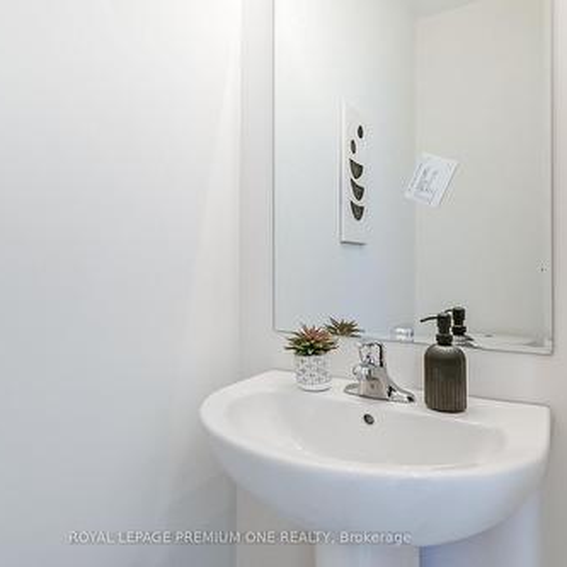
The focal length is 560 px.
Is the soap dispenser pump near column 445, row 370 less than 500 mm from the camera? no
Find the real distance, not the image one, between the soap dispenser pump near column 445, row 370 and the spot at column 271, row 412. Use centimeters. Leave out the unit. 32.2
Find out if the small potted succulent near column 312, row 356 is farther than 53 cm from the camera yes
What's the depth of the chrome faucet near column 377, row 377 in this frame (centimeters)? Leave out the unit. 100.8
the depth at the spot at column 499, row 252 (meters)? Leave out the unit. 1.021
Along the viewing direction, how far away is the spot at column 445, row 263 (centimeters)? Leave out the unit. 107.7
